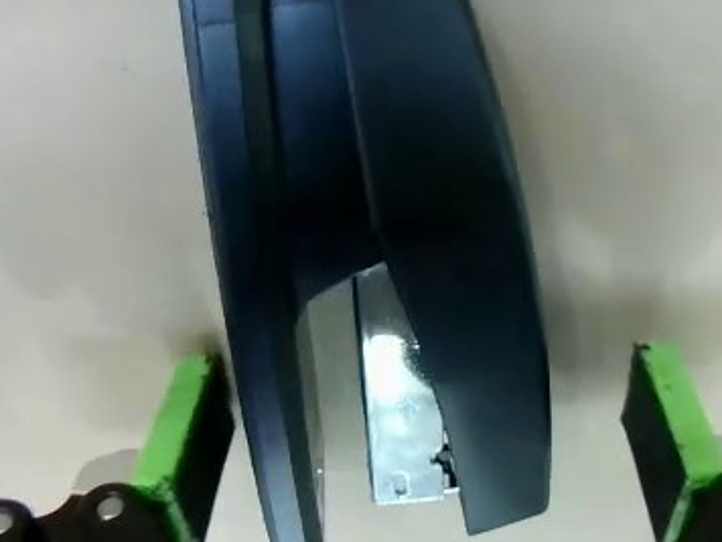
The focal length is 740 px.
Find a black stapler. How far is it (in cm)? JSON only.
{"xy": [357, 155], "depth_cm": 9.7}
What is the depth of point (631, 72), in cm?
11.9
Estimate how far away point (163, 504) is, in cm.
9.9
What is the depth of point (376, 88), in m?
0.09
